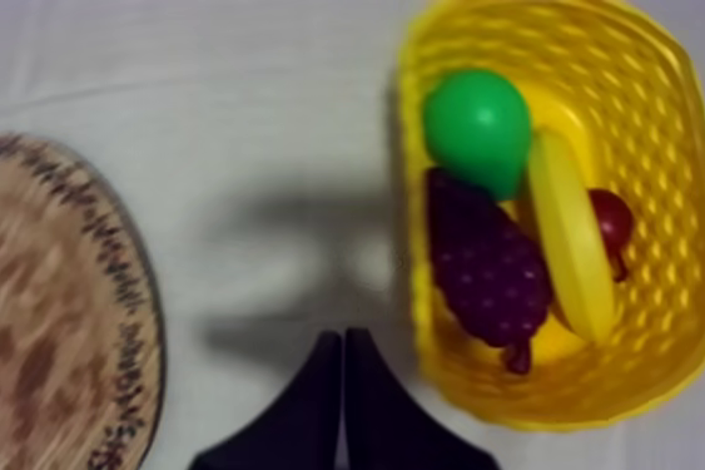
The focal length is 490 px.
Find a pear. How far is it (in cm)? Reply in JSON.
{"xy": [478, 125], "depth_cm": 25.7}
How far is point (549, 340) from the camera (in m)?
0.300
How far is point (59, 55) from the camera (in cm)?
30.8
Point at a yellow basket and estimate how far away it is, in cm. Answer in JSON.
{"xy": [679, 187], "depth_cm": 24.6}
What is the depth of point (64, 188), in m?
0.288
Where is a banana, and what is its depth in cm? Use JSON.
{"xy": [572, 237], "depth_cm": 25.3}
